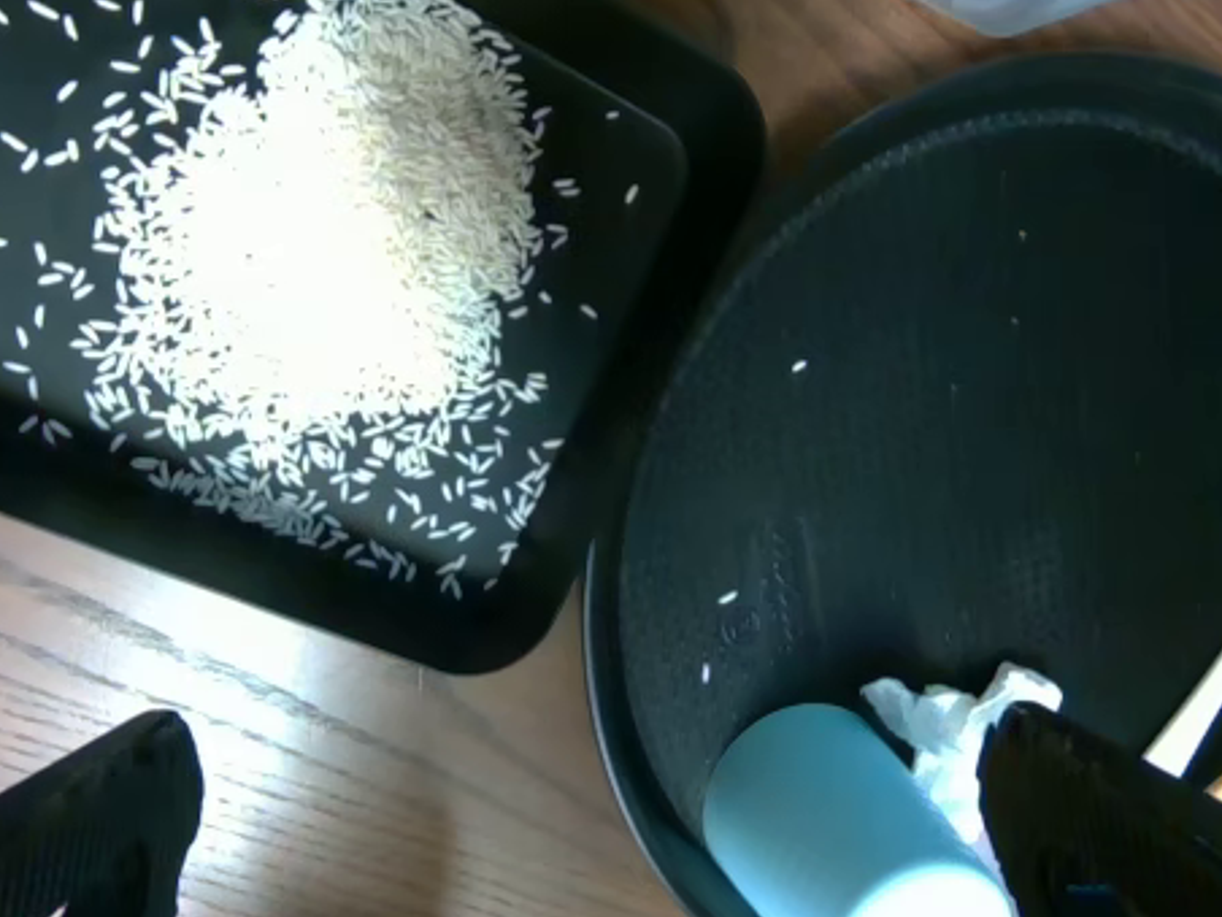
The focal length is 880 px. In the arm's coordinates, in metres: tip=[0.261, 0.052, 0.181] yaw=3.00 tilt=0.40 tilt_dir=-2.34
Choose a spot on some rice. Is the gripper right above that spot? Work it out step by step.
Rice: pixel (331, 225)
Going straight down, the gripper lands at: (445, 470)
Error right in the picture ≈ -0.033 m
Error up in the picture ≈ 0.074 m
Picture right, in the arm's axes = (cos(yaw), sin(yaw)) = (cos(3.00), sin(3.00)) = (-0.990, 0.141)
Picture up, in the arm's axes = (-sin(yaw), cos(yaw)) = (-0.141, -0.990)
Move = error right × picture right + error up × picture up = -0.033 × (-0.990, 0.141) + 0.074 × (-0.141, -0.990) = (0.022, -0.078) m
Target = tip + move = (0.261, 0.052) + (0.022, -0.078) = (0.283, -0.026) m
Length of the move = √(0.022² + (-0.078)²) = 0.081 m
Lined up (within 0.02 m)? 0.081 ≥ 0.02, so no
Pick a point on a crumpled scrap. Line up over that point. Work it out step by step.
Crumpled scrap: pixel (952, 726)
Going straight down, the gripper lands at: (445, 470)
Error right in the picture ≈ 0.176 m
Error up in the picture ≈ -0.096 m
Picture right, in the arm's axes = (cos(yaw), sin(yaw)) = (cos(3.00), sin(3.00)) = (-0.990, 0.141)
Picture up, in the arm's axes = (-sin(yaw), cos(yaw)) = (-0.141, -0.990)
Move = error right × picture right + error up × picture up = 0.176 × (-0.990, 0.141) + (-0.096) × (-0.141, -0.990) = (-0.161, 0.120) m
Target = tip + move = (0.261, 0.052) + (-0.161, 0.120) = (0.100, 0.172) m
Length of the move = √((-0.161)² + 0.120²) = 0.201 m
Lined up before moving (within 0.02 m)? 0.201 ≥ 0.02, so no
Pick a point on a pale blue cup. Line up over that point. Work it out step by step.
Pale blue cup: pixel (831, 820)
Going straight down, the gripper lands at: (445, 470)
Error right in the picture ≈ 0.103 m
Error up in the picture ≈ -0.095 m
Picture right, in the arm's axes = (cos(yaw), sin(yaw)) = (cos(3.00), sin(3.00)) = (-0.990, 0.141)
Picture up, in the arm's axes = (-sin(yaw), cos(yaw)) = (-0.141, -0.990)
Move = error right × picture right + error up × picture up = 0.103 × (-0.990, 0.141) + (-0.095) × (-0.141, -0.990) = (-0.089, 0.109) m
Target = tip + move = (0.261, 0.052) + (-0.089, 0.109) = (0.172, 0.161) m
Length of the move = √((-0.089)² + 0.109²) = 0.141 m
Lined up before moving (within 0.02 m)? 0.141 ≥ 0.02, so no
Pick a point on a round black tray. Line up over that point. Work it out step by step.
Round black tray: pixel (1020, 361)
Going straight down, the gripper lands at: (445, 470)
Error right in the picture ≈ 0.206 m
Error up in the picture ≈ 0.033 m
Picture right, in the arm's axes = (cos(yaw), sin(yaw)) = (cos(3.00), sin(3.00)) = (-0.990, 0.141)
Picture up, in the arm's axes = (-sin(yaw), cos(yaw)) = (-0.141, -0.990)
Move = error right × picture right + error up × picture up = 0.206 × (-0.990, 0.141) + 0.033 × (-0.141, -0.990) = (-0.209, -0.004) m
Target = tip + move = (0.261, 0.052) + (-0.209, -0.004) = (0.052, 0.048) m
Length of the move = √((-0.209)² + (-0.004)²) = 0.209 m
Lined up before moving (within 0.02 m)? 0.209 ≥ 0.02, so no
